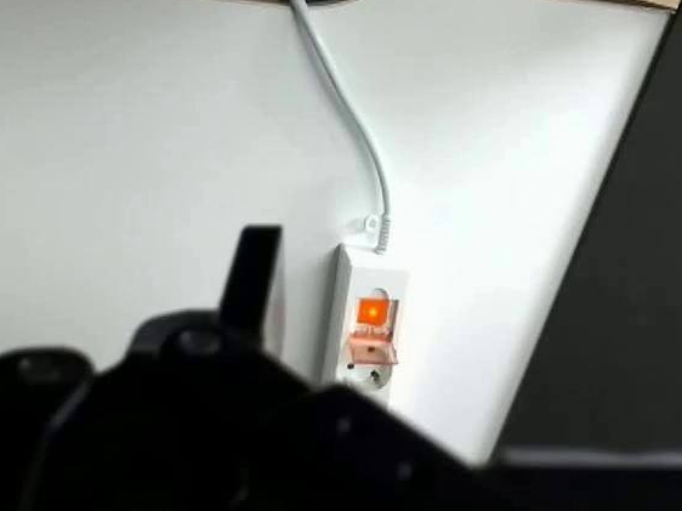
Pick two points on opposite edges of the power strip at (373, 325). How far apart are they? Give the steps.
True size ≈ 5.1 cm
Edge pixels: (330, 320), (398, 328)
Size in the image = sqrt((398 - 330)^2 + (328 - 320)^2) = 68 px
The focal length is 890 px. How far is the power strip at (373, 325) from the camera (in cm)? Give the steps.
Distance from the camera = focal length * true size / size in the image = 890 * 5.1 / 68 = 66.8 cm
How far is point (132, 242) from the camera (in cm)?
63.0
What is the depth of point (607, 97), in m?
0.663
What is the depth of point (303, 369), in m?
0.686
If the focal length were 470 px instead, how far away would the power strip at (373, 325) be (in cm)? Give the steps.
Distance from the camera = focal length * true size / size in the image = 470 * 5.1 / 68 = 35.2 cm
